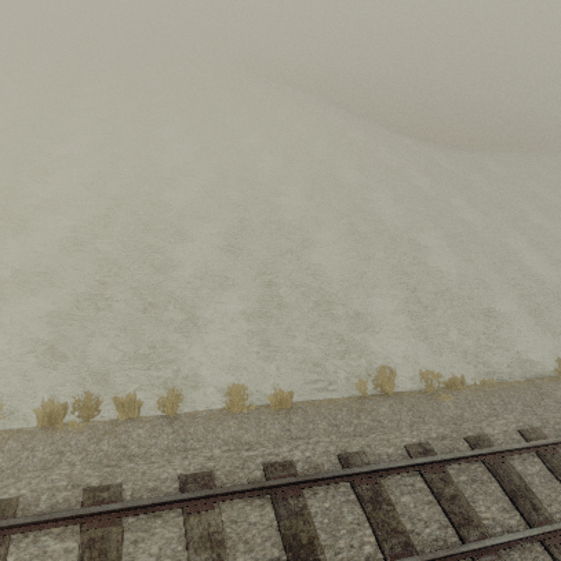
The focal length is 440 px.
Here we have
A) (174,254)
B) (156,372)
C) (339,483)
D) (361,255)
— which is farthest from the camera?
(361,255)

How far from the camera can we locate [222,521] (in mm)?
6506

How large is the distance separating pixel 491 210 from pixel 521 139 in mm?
27521

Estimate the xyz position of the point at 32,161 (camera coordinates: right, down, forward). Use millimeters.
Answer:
(-11331, -5399, 20228)

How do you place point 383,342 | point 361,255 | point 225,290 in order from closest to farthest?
point 383,342 → point 225,290 → point 361,255

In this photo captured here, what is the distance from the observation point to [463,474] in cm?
812

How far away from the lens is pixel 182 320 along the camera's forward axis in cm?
1204

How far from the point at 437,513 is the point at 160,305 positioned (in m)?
8.55

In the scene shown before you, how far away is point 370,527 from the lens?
6.91m

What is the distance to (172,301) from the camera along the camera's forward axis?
1274 centimetres

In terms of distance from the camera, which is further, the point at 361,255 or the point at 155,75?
the point at 155,75

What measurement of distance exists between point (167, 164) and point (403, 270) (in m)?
13.3

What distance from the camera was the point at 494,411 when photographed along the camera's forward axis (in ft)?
32.7

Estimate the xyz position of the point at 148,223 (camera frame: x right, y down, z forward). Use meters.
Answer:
(-5.00, -2.12, 16.70)

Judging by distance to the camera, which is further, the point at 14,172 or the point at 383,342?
the point at 14,172

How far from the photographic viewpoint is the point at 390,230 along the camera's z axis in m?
20.2

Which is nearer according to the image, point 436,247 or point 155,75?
point 436,247

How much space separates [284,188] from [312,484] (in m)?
17.4

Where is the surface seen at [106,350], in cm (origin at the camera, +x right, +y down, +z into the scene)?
(-419, 170, 1057)
